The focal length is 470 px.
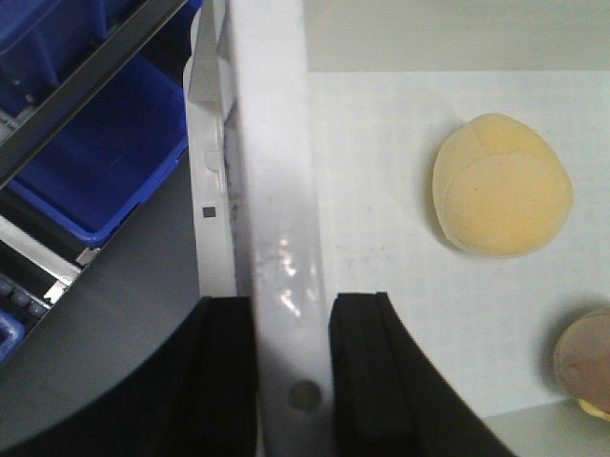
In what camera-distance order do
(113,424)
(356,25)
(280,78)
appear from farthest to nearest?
(356,25), (280,78), (113,424)

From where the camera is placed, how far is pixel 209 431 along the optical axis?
0.229ft

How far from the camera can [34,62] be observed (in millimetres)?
470

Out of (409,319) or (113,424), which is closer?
(113,424)

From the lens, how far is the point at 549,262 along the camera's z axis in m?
0.37

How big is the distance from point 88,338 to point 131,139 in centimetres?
45.5

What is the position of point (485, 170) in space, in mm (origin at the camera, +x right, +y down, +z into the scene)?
(121, -24, 298)

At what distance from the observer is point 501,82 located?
0.36m

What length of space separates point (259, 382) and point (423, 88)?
1.008 ft

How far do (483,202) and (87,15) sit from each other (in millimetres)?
458

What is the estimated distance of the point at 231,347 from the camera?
8.8cm

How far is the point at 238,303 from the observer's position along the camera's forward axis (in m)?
0.10

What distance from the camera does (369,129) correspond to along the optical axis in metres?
0.34

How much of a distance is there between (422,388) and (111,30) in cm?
60.1

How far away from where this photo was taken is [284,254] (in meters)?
0.09

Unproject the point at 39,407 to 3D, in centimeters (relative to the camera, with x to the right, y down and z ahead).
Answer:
(-52.8, 41.5, 97.9)

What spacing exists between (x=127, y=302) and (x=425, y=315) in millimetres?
891

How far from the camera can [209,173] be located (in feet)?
0.74

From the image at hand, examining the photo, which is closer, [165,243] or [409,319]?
[409,319]

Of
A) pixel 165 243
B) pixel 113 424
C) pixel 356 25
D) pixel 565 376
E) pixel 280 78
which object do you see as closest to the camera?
pixel 113 424

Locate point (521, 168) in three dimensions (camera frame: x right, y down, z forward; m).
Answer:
(0.145, -0.025, 0.300)

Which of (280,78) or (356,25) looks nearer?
(280,78)

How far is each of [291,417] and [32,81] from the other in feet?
1.74
